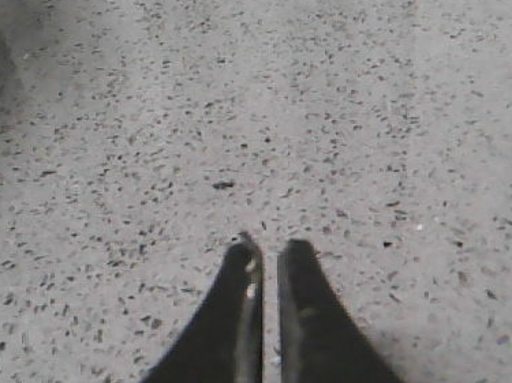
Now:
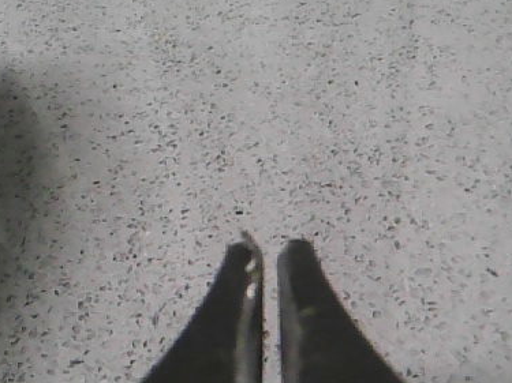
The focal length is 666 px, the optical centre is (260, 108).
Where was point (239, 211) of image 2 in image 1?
[221, 60]
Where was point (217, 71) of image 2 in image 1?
out of view
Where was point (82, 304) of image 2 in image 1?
[58, 130]
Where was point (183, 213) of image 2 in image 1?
[165, 63]
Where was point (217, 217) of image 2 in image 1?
[199, 65]
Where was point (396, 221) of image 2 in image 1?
[380, 61]
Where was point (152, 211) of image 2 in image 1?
[133, 63]
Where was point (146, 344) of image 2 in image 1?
[121, 157]
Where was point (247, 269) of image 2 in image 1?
on the gripper
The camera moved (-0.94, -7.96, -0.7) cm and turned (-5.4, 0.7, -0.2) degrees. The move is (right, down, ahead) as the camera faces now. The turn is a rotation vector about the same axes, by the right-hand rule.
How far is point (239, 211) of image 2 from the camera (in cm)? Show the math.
Same point in image 1: (221, 60)
Lens distortion: small
Corrected for the turn = (221, 60) rotated by (5.4, -0.7, 0.2) degrees = (213, -4)
Disparity in y = -4 - 211 = -215 px
Pixels from centre = -4 - 108 = -112 px
Depth = (focal length · move down - pixels from centre · move ahead) / disparity = (666 · (-7.96) - (-112) · (-0.7)) / (-215) = (-5301.36 - 78.4) / (-215) = -5379.76 / (-215) = 25.0 cm
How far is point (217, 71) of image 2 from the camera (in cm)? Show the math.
Same point in image 1: out of view, so can't triangulate
Estimated depth ≈ 31.2 cm
